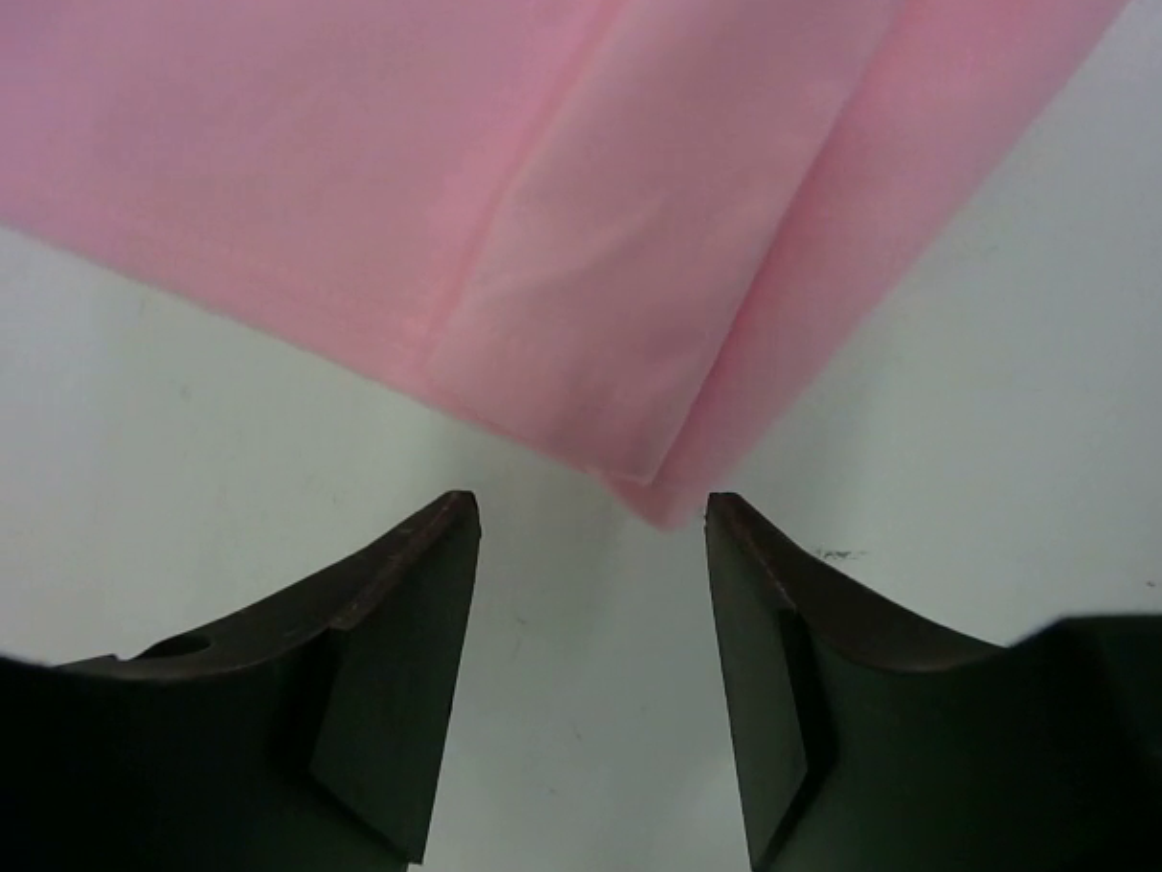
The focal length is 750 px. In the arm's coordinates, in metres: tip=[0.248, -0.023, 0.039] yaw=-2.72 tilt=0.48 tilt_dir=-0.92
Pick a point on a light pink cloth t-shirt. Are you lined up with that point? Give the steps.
Light pink cloth t-shirt: pixel (585, 200)
Spot straight below the gripper: (614, 434)
Error right in the image: about -0.006 m
Error up in the image: about 0.055 m
Image right, in the arm's axes = (cos(yaw), sin(yaw)) = (cos(-2.72), sin(-2.72)) = (-0.912, -0.409)
Image up, in the arm's axes = (-sin(yaw), cos(yaw)) = (0.409, -0.912)
Move = error right * image right + error up * image up = -0.006 * (-0.912, -0.409) + 0.055 * (0.409, -0.912) = (0.028, -0.048) m
New position = tip + move = (0.248, -0.023) + (0.028, -0.048) = (0.276, -0.071) m
Length of the move = sqrt(0.028^2 + (-0.048)^2) = 0.056 m
Lined up (within 0.02 m)? 0.056 >= 0.02, so no
